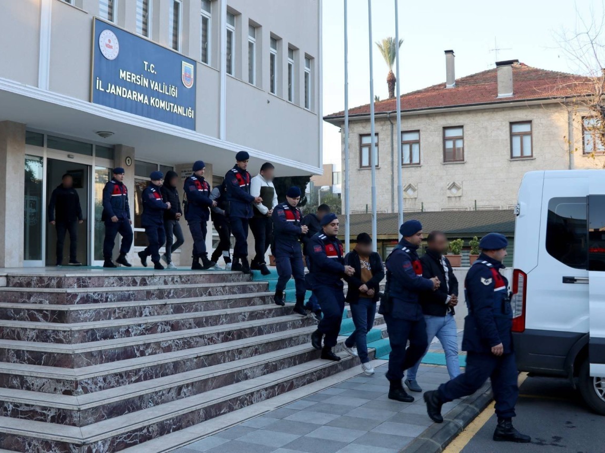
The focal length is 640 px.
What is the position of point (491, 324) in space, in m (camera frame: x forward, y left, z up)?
(5.73, -1.70, -0.88)

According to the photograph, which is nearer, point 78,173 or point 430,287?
point 430,287

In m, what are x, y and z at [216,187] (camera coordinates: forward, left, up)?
(11.41, 1.53, 0.70)

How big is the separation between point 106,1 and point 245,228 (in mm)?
5368

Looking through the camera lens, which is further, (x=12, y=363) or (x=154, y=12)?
(x=154, y=12)

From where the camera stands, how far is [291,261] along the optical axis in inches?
379

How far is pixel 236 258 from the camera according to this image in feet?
34.6

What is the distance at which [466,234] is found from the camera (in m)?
30.0

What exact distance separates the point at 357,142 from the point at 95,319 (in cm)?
2936

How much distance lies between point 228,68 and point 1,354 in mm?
10929

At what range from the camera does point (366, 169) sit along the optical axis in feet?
115

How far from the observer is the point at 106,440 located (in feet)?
16.4

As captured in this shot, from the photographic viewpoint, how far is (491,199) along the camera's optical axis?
32550 mm

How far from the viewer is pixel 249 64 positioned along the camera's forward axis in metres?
16.5

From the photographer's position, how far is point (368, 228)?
1308 inches

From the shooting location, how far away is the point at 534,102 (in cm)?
3145

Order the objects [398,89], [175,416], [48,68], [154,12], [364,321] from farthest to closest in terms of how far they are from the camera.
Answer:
[398,89], [154,12], [48,68], [364,321], [175,416]

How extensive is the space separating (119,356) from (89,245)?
24.9 ft

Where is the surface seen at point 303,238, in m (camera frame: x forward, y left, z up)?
(10.22, -0.02, -0.19)

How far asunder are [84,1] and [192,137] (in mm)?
3463

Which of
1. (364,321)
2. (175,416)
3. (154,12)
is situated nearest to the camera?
(175,416)

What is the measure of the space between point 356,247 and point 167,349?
282 cm

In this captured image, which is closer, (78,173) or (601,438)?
(601,438)
